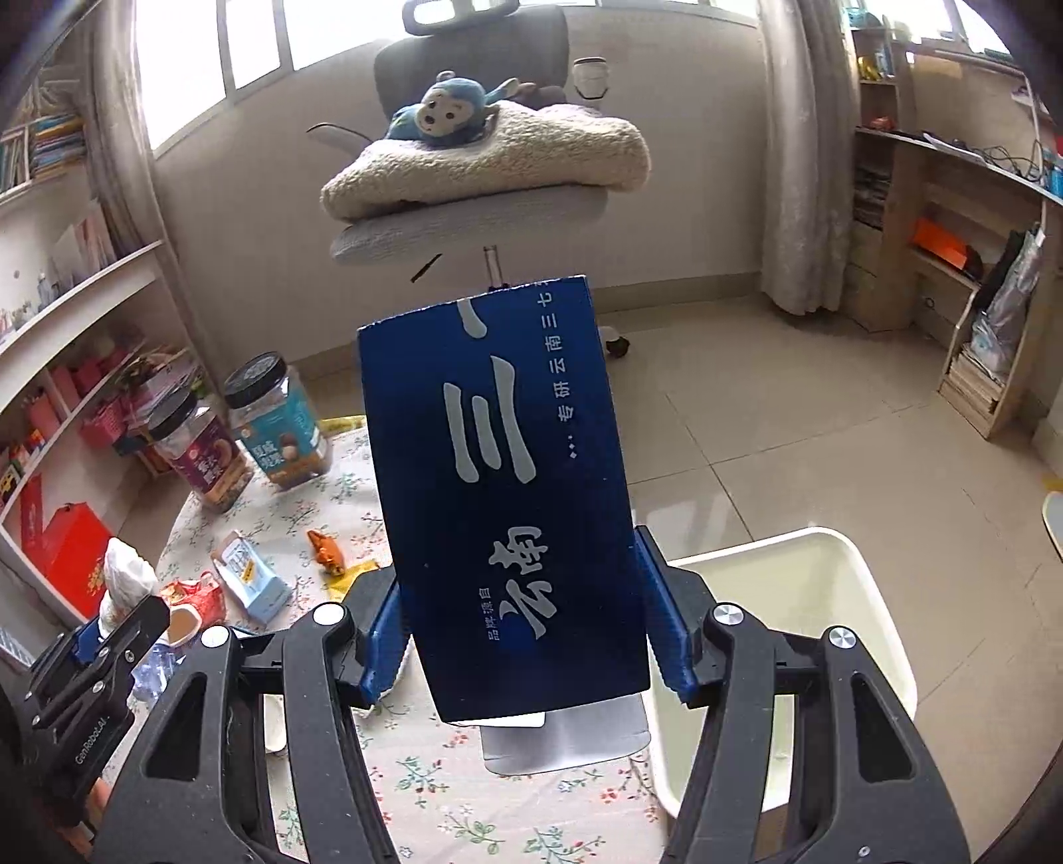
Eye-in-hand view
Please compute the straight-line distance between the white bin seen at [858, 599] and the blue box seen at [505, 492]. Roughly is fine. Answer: 0.37 m.
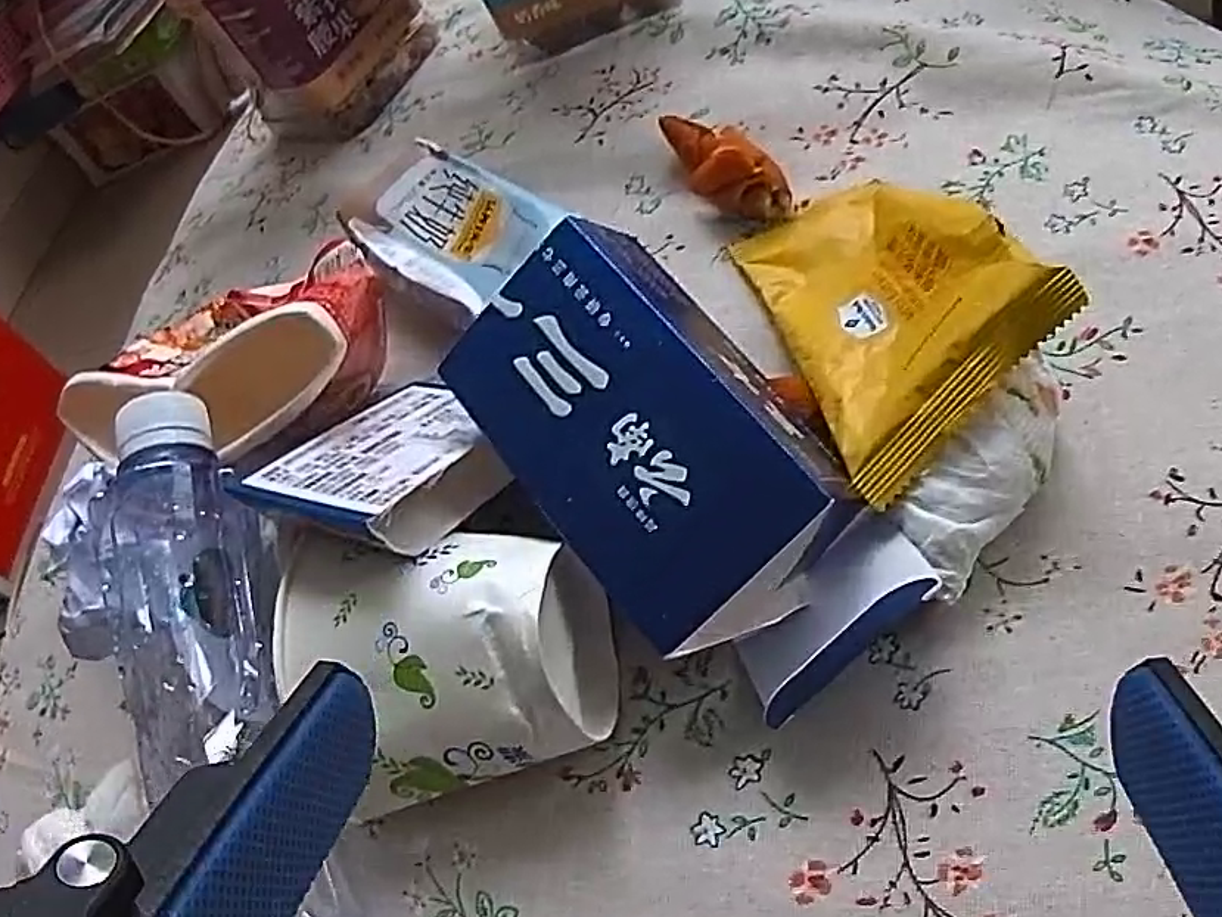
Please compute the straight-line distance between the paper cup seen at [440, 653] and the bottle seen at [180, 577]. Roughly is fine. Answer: 0.08 m.
